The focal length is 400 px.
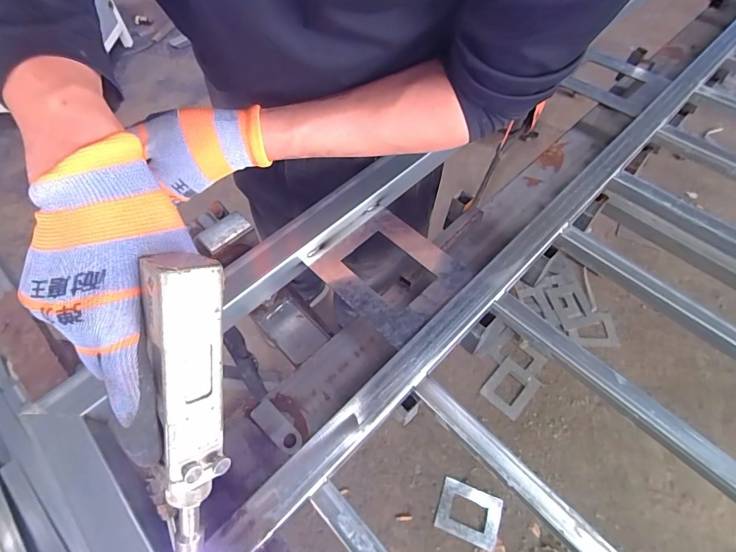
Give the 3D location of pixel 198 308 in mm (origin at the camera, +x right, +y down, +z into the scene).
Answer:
(-92, 17, 213)

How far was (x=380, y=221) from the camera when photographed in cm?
46.6

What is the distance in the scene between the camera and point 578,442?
3.675 ft

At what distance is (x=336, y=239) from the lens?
451mm

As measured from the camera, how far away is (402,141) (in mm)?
369

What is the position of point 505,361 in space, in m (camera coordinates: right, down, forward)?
(0.420, 0.259, 1.225)

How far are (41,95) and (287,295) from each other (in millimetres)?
301

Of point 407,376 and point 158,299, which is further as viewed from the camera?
point 407,376

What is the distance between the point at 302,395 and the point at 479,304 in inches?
8.01

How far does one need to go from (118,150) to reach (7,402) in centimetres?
128.0

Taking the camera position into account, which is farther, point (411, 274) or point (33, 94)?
point (411, 274)

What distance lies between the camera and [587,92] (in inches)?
23.57

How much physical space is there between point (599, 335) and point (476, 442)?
1.145m

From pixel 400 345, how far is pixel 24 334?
0.511 m

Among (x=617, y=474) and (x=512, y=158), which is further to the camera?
(x=512, y=158)

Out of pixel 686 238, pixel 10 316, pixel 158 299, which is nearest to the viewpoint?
pixel 158 299

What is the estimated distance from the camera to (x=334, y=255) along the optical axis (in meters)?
0.445

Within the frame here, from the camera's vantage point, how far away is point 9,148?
175.5 centimetres

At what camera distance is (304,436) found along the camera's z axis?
0.391 metres

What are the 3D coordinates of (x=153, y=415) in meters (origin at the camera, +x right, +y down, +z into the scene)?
(-0.121, 0.078, 0.222)

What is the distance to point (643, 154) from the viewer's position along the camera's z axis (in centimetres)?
53.6

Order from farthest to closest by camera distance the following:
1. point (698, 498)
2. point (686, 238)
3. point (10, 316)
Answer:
point (698, 498)
point (686, 238)
point (10, 316)

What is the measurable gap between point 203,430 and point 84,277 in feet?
0.354
